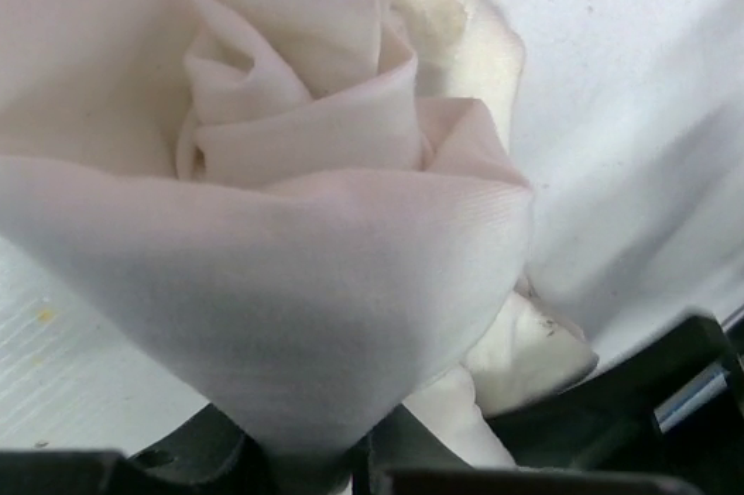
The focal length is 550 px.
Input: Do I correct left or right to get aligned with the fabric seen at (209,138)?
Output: left
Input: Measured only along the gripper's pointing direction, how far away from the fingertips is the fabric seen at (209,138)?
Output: ~1.5 cm
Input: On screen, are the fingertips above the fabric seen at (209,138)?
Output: no
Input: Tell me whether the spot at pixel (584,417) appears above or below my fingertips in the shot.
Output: below
